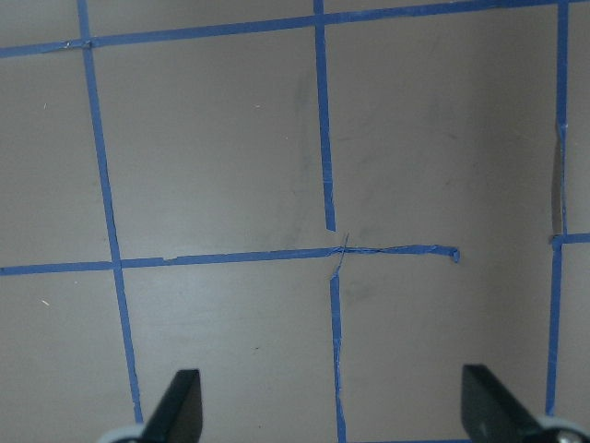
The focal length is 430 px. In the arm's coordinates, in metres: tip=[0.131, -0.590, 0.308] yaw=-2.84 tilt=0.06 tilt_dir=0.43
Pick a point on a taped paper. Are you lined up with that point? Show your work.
Taped paper: at (333, 249)
Going straight down, the gripper lands at: (325, 244)
Gap right in the picture ≈ 0.008 m
Gap up in the picture ≈ -0.006 m
Picture right, in the arm's axes = (cos(yaw), sin(yaw)) = (cos(-2.84), sin(-2.84)) = (-0.955, -0.297)
Picture up, in the arm's axes = (-sin(yaw), cos(yaw)) = (0.297, -0.955)
Move = gap right * picture right + gap up * picture up = 0.008 * (-0.955, -0.297) + (-0.006) * (0.297, -0.955) = (-0.009, 0.003) m
New position = tip + move = (0.131, -0.590) + (-0.009, 0.003) = (0.122, -0.587) m
Distance to move = sqrt((-0.009)^2 + 0.003^2) = 0.009 m
Lined up (within 0.02 m)? 0.009 < 0.02, so yes
